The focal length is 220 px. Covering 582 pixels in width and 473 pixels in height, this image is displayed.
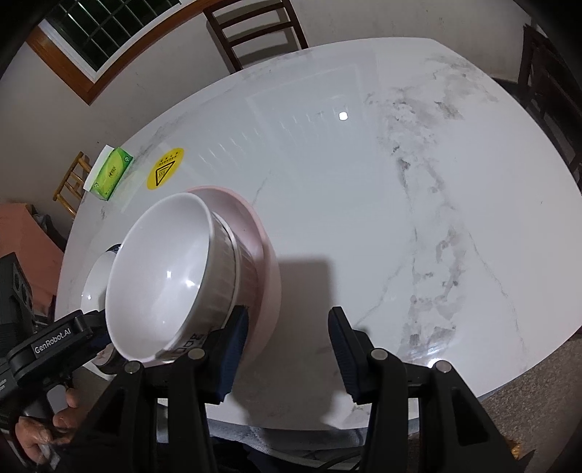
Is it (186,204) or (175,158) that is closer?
(186,204)

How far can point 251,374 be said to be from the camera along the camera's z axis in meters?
0.176

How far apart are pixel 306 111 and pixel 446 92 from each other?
23.3 centimetres

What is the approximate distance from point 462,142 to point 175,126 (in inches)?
22.14

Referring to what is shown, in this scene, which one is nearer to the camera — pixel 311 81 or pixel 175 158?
pixel 311 81

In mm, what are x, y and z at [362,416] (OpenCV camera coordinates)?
(59, 130, 134)

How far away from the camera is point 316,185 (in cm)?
22.3

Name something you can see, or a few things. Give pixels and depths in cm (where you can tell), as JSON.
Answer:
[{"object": "marble table", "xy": [400, 181], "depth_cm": 19.3}, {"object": "pink bowl", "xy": [269, 262]}]

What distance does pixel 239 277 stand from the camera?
12.9cm

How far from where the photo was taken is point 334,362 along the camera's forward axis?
0.159m

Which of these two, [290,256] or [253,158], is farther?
[253,158]

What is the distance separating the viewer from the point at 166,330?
0.516ft

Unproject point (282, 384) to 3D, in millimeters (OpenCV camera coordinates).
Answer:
(-4, 112, 165)

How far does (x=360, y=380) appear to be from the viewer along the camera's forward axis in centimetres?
6.6

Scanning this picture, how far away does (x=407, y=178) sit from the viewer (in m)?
0.192

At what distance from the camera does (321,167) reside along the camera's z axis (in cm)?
23.0

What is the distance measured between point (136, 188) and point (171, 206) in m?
0.334

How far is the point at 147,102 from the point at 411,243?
1394 millimetres
